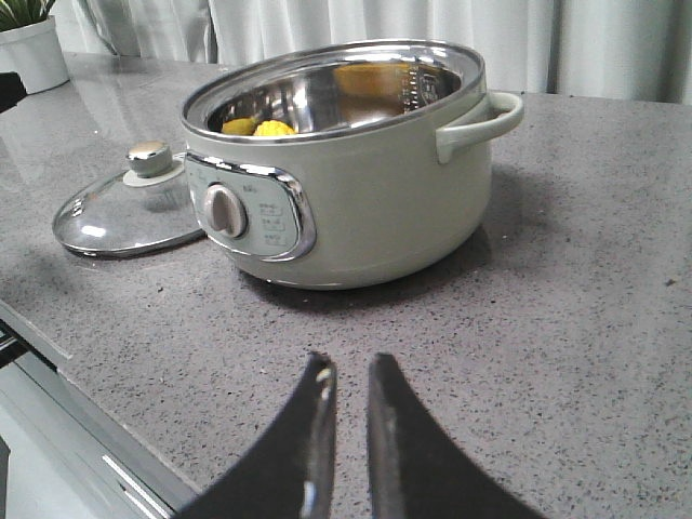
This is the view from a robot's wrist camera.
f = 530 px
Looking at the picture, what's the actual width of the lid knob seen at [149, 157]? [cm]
4.5 cm.
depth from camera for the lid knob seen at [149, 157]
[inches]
22.1 in.
